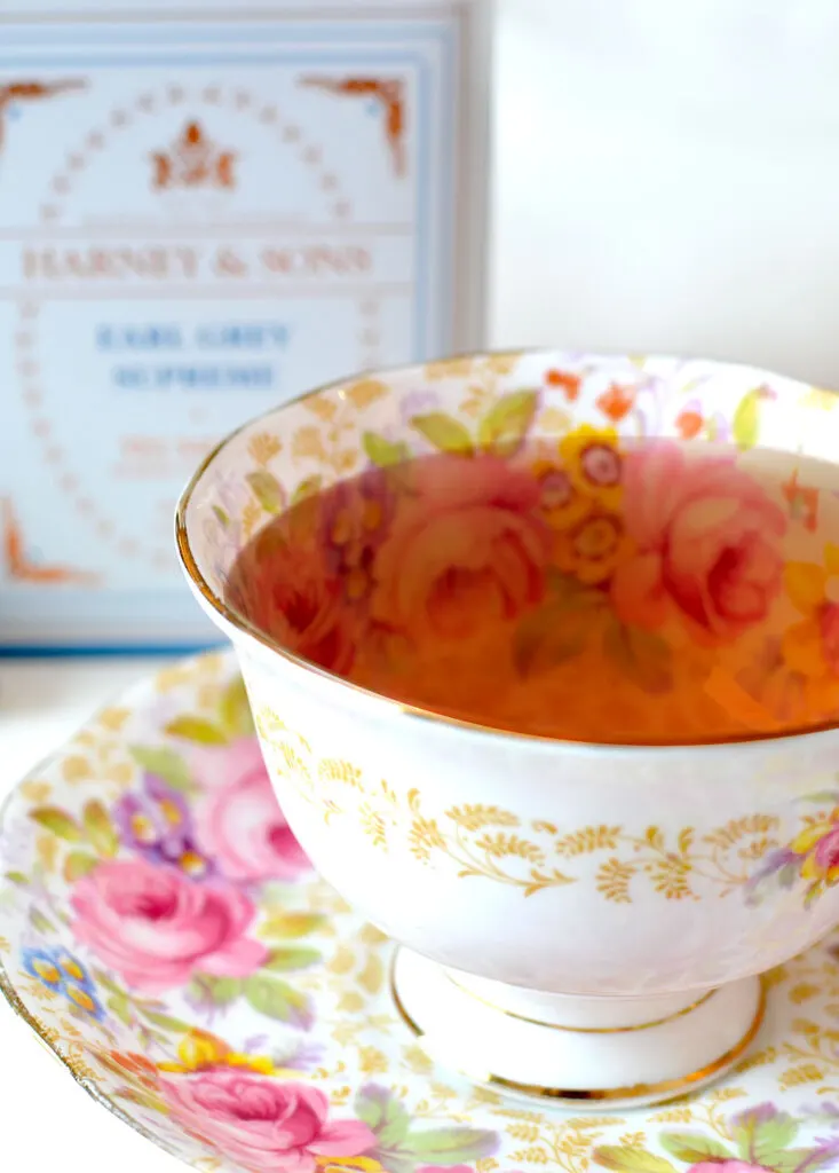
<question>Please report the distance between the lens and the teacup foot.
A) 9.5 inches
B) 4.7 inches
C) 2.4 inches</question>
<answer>A) 9.5 inches</answer>
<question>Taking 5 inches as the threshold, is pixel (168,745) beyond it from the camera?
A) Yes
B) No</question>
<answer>A) Yes</answer>
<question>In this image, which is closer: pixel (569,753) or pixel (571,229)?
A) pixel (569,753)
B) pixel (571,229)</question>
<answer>A) pixel (569,753)</answer>
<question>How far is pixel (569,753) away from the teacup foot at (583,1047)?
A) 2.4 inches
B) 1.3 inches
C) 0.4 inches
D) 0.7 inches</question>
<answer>A) 2.4 inches</answer>
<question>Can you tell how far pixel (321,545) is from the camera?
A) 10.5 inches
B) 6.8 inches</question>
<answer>A) 10.5 inches</answer>
